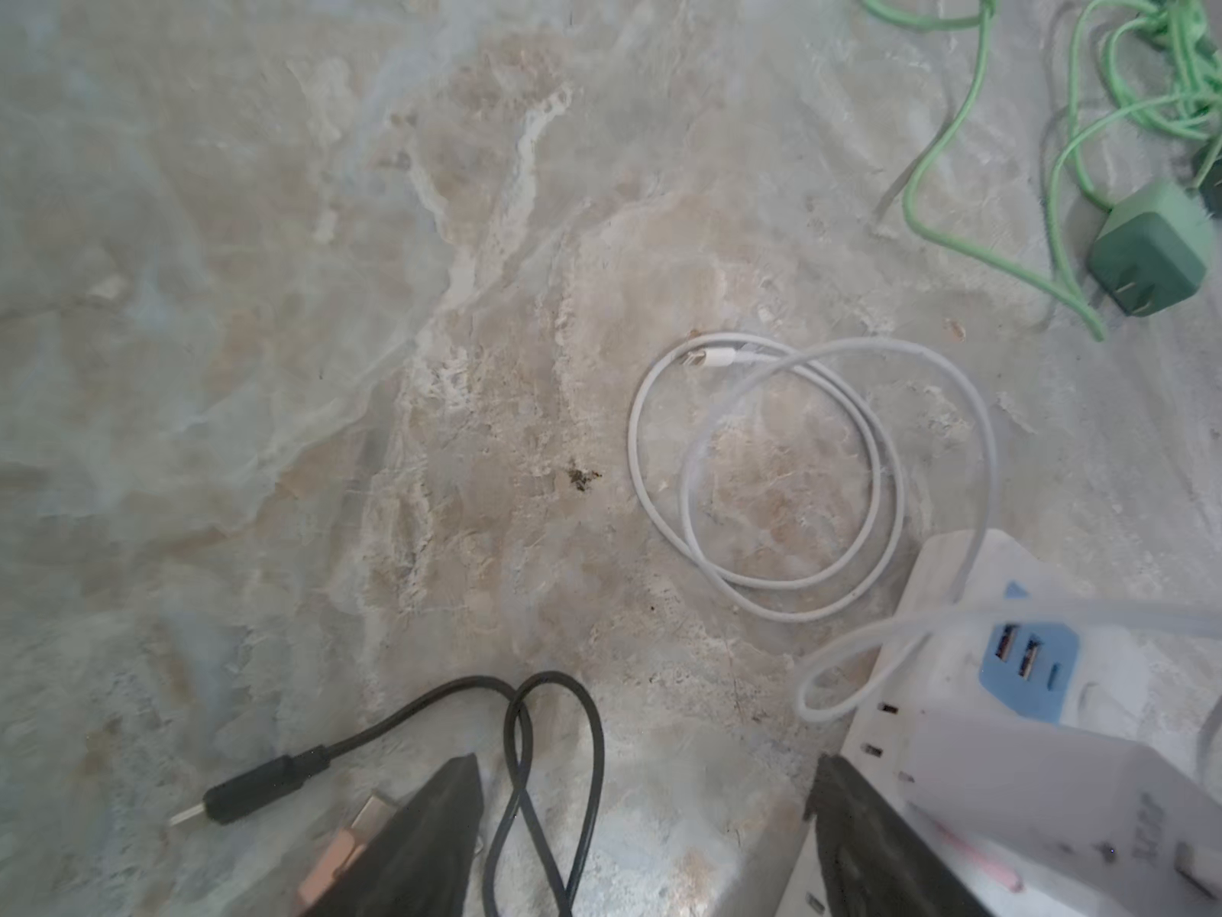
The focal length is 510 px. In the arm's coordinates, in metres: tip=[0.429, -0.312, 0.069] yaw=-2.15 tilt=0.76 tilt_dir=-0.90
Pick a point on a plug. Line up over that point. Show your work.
Plug: pixel (1153, 243)
Going straight down, the gripper lands at: (584, 726)
Gap right in the image ≈ 0.254 m
Gap up in the image ≈ 0.183 m
Image right, in the arm's axes = (cos(yaw), sin(yaw)) = (cos(-2.15), sin(-2.15)) = (-0.547, -0.837)
Image up, in the arm's axes = (-sin(yaw), cos(yaw)) = (0.837, -0.547)
Move = gap right * image right + gap up * image up = 0.254 * (-0.547, -0.837) + 0.183 * (0.837, -0.547) = (0.014, -0.313) m
Goal = tip + move = (0.429, -0.312) + (0.014, -0.313) = (0.443, -0.625) m
Length of the move = sqrt(0.014^2 + (-0.313)^2) = 0.313 m
Lined up before moving (within 0.02 m)? 0.313 >= 0.02, so no
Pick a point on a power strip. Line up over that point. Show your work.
Power strip: pixel (944, 676)
Going straight down, the gripper lands at: (584, 726)
Gap right in the image ≈ 0.101 m
Gap up in the image ≈ 0.011 m
Image right, in the arm's axes = (cos(yaw), sin(yaw)) = (cos(-2.15), sin(-2.15)) = (-0.547, -0.837)
Image up, in the arm's axes = (-sin(yaw), cos(yaw)) = (0.837, -0.547)
Move = gap right * image right + gap up * image up = 0.101 * (-0.547, -0.837) + 0.011 * (0.837, -0.547) = (-0.046, -0.091) m
Goal = tip + move = (0.429, -0.312) + (-0.046, -0.091) = (0.383, -0.403) m
Length of the move = sqrt((-0.046)^2 + (-0.091)^2) = 0.102 m
Lined up before moving (within 0.02 m)? 0.102 >= 0.02, so no
